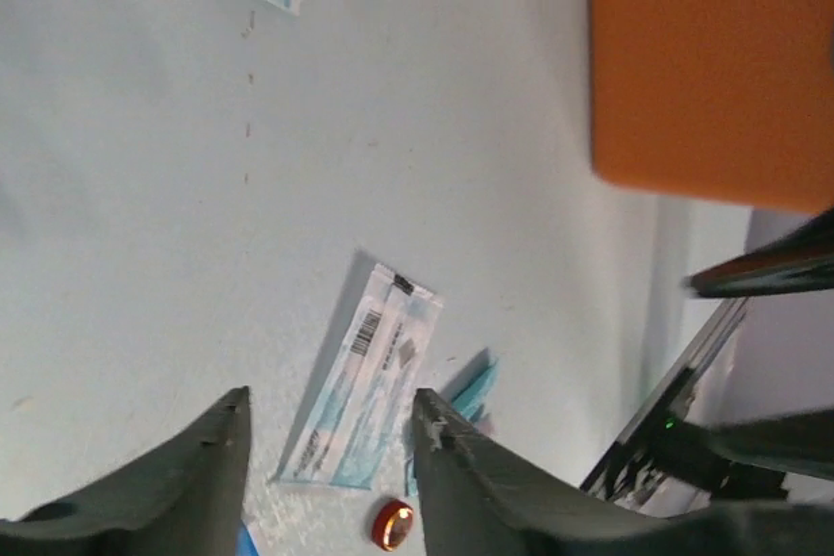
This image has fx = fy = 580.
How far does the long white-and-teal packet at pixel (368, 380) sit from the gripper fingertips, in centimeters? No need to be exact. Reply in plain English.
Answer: From the end effector fingertips to the long white-and-teal packet at pixel (368, 380) it is 11 cm.
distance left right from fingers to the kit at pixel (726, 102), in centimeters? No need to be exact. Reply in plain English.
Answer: The left/right gap between the gripper fingers and the kit at pixel (726, 102) measures 19 cm to the right.
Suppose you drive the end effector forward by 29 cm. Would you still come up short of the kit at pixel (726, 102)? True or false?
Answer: false
